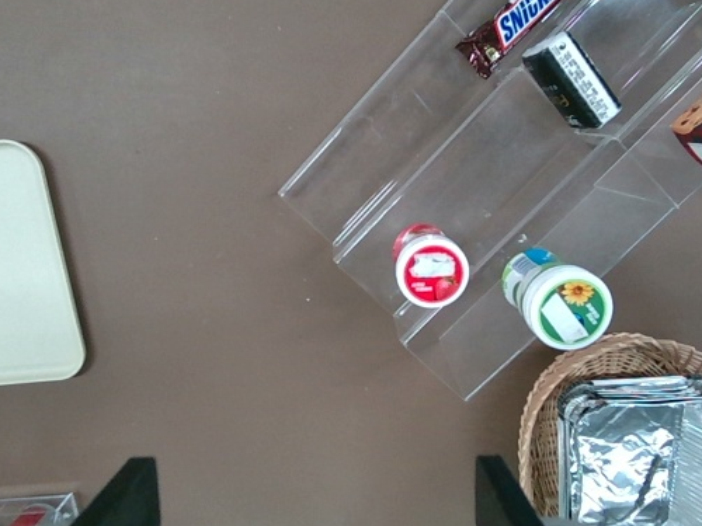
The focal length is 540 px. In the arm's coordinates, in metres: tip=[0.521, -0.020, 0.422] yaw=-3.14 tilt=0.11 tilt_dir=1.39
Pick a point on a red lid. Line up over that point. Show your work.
Red lid: pixel (431, 267)
Where the gripper would land: (353, 231)
Error right in the image: about 0.063 m
Error up in the image: about -0.002 m
Image right, in the arm's axes = (cos(yaw), sin(yaw)) = (cos(-3.14), sin(-3.14)) = (-1.000, -0.002)
Image up, in the arm's axes = (-sin(yaw), cos(yaw)) = (0.002, -1.000)
Move = error right * image right + error up * image up = 0.063 * (-1.000, -0.002) + (-0.002) * (0.002, -1.000) = (-0.063, 0.002) m
Target = tip + move = (0.521, -0.020) + (-0.063, 0.002) = (0.458, -0.018) m
Length of the move = sqrt((-0.063)^2 + 0.002^2) = 0.063 m
Already lined up (within 0.02 m)? 0.063 >= 0.02, so no
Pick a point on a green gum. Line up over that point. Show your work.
Green gum: pixel (560, 305)
Where the gripper would land: (353, 231)
Error right in the image: about 0.139 m
Error up in the image: about -0.015 m
Image right, in the arm's axes = (cos(yaw), sin(yaw)) = (cos(-3.14), sin(-3.14)) = (-1.000, -0.002)
Image up, in the arm's axes = (-sin(yaw), cos(yaw)) = (0.002, -1.000)
Move = error right * image right + error up * image up = 0.139 * (-1.000, -0.002) + (-0.015) * (0.002, -1.000) = (-0.139, 0.015) m
Target = tip + move = (0.521, -0.020) + (-0.139, 0.015) = (0.382, -0.005) m
Length of the move = sqrt((-0.139)^2 + 0.015^2) = 0.140 m
Already lined up (within 0.02 m)? 0.140 >= 0.02, so no
